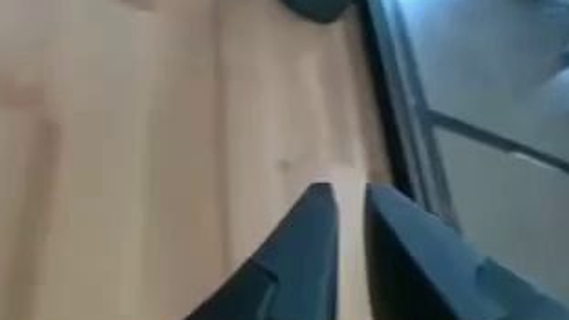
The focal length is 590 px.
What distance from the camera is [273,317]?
0.205ft

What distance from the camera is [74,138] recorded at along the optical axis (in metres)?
0.302

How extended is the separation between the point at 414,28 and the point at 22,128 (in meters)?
2.140

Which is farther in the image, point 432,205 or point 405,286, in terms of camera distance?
point 432,205

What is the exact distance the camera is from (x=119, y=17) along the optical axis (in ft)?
1.168

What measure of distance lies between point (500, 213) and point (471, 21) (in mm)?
1012

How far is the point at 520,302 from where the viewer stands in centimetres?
6.4

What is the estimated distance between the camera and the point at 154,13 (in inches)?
14.71

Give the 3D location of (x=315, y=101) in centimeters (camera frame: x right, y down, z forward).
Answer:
(2.2, -4.2, 42.3)

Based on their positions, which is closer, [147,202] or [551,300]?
[551,300]

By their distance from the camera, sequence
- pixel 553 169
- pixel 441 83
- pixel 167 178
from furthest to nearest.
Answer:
1. pixel 553 169
2. pixel 441 83
3. pixel 167 178

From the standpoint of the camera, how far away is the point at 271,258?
0.250ft

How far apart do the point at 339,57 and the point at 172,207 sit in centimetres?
20.7

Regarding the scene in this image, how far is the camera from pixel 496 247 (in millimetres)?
1889

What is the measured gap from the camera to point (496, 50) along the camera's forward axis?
2596 millimetres

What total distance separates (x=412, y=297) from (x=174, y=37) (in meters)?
0.324

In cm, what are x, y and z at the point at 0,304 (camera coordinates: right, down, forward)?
(-11.5, 5.8, 24.9)

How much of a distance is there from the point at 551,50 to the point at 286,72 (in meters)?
2.943

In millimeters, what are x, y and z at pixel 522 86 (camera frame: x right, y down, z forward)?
(1048, -323, 2572)

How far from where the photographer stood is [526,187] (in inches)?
85.02

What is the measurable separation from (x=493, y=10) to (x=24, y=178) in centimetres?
286.2

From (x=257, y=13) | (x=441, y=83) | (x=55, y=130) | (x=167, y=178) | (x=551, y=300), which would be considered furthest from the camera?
(x=441, y=83)

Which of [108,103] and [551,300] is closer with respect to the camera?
[551,300]
